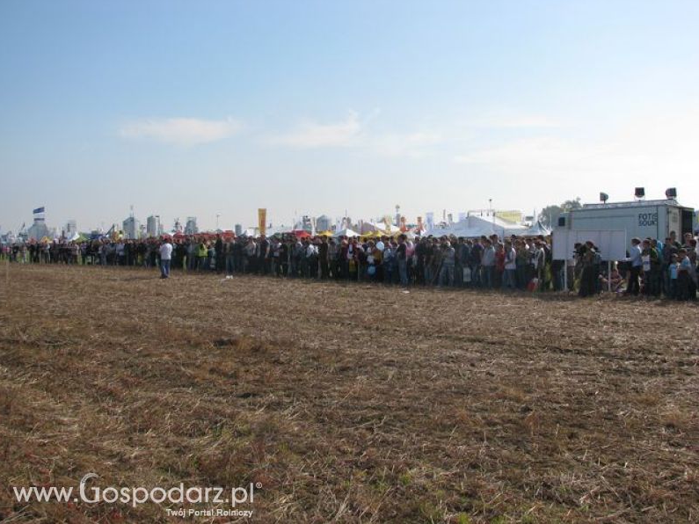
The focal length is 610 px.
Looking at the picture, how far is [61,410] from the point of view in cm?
632

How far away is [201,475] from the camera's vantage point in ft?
15.8

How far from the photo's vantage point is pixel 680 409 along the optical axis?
6380mm

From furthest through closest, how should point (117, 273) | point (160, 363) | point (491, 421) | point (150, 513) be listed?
point (117, 273) → point (160, 363) → point (491, 421) → point (150, 513)

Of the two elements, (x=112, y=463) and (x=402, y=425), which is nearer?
(x=112, y=463)

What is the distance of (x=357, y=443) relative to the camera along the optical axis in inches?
215

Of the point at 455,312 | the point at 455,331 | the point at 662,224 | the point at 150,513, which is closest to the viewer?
the point at 150,513

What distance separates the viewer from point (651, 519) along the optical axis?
13.6ft

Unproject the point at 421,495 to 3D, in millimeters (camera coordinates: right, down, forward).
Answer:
(533, 1725, 4479)

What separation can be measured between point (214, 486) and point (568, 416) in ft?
11.8

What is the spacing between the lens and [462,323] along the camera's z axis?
480 inches

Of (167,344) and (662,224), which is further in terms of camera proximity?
(662,224)

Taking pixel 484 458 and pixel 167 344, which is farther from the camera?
pixel 167 344

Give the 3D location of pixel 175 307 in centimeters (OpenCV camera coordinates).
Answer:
(-424, 110, 1476)

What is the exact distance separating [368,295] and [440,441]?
41.0 feet

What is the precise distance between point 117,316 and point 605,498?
11.0 m

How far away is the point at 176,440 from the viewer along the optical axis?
5.49 metres

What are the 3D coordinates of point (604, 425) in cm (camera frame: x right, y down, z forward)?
(249, 159, 593)

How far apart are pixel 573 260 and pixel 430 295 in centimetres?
496

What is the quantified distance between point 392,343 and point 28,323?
23.5ft

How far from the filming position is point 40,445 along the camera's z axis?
5188 mm

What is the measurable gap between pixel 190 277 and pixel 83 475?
22.1 meters

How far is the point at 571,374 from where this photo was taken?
793cm
